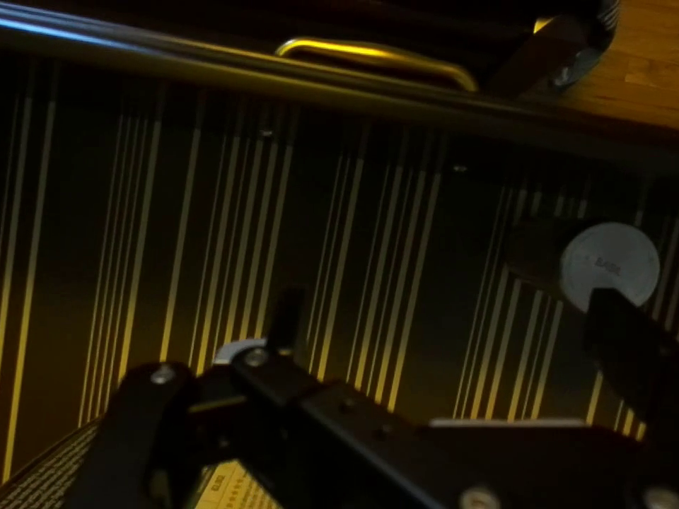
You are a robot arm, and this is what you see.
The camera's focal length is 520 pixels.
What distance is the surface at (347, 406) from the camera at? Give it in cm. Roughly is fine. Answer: It's 9 cm away.
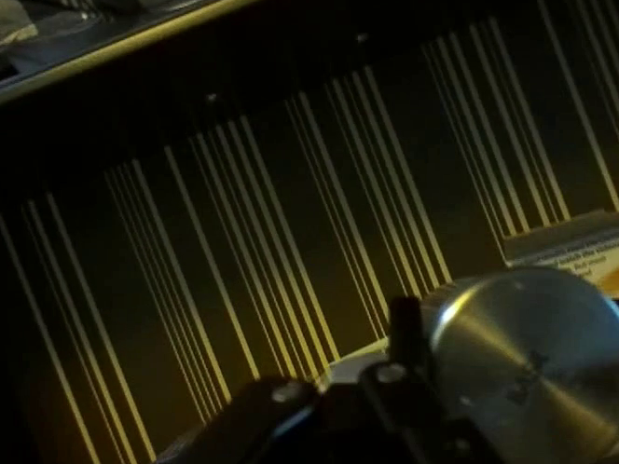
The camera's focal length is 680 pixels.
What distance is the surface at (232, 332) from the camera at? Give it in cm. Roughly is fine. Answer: It's 48 cm away.
